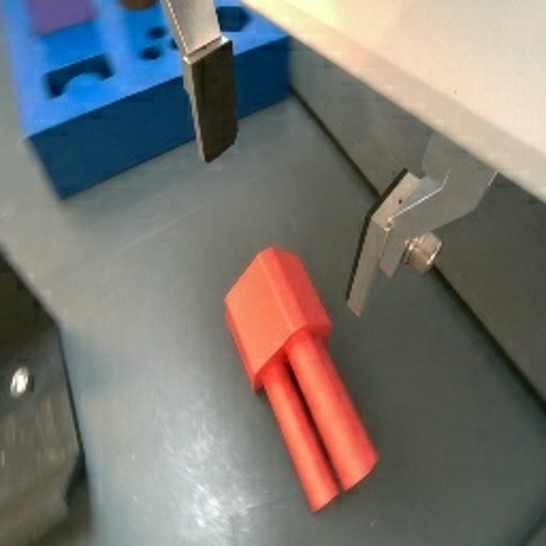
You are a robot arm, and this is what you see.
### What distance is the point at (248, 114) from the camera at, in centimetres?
32.7

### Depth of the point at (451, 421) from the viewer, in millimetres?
202

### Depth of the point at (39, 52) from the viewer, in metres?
0.283

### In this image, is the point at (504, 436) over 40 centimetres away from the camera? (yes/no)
no

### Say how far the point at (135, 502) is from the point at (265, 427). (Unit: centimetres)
7.7

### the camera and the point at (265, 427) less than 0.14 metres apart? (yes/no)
no

